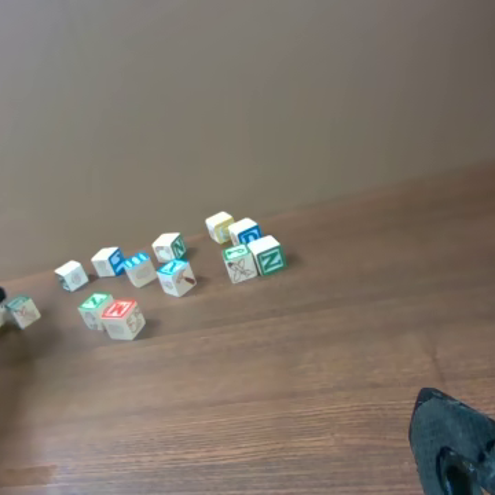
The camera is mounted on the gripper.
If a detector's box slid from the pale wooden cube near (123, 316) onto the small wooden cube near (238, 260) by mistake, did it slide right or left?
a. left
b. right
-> b.
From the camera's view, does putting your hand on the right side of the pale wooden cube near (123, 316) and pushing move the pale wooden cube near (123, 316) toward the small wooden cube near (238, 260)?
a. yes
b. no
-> b.
